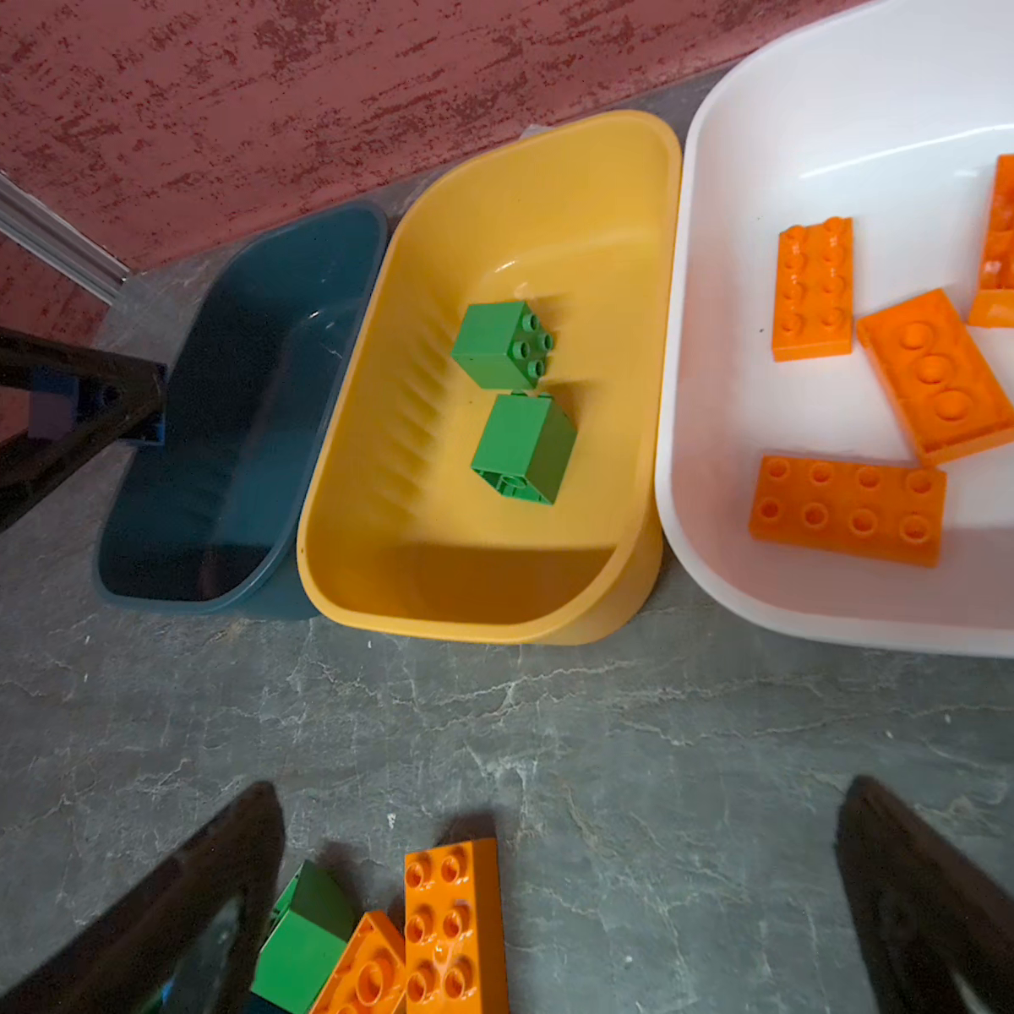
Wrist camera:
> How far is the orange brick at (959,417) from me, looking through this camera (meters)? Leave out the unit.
0.206
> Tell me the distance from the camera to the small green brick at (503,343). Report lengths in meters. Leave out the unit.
0.293
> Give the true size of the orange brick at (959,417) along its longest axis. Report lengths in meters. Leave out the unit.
0.064
